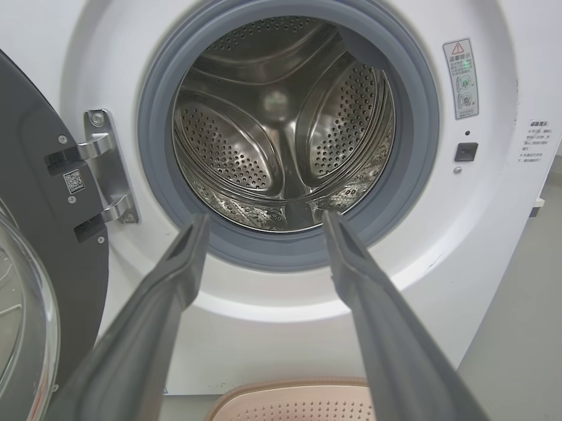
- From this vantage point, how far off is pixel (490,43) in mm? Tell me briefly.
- Along the camera's viewing axis, pixel (490,43) is 276 millimetres out.
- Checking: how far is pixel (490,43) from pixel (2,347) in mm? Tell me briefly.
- The distance separating pixel (490,43) and pixel (2,347) is roughly 523 millimetres.
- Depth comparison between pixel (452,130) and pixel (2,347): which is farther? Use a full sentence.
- Between pixel (2,347) and pixel (452,130), the one that lies farther from the camera is pixel (452,130).
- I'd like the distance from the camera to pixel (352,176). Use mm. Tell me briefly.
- Judging by eye, pixel (352,176) is 729 millimetres from the camera.
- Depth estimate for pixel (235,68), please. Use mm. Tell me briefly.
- In camera coordinates, pixel (235,68) has a depth of 617 millimetres.
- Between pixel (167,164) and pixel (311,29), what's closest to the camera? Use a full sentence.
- Looking at pixel (167,164) and pixel (311,29), the camera sits closer to pixel (167,164).
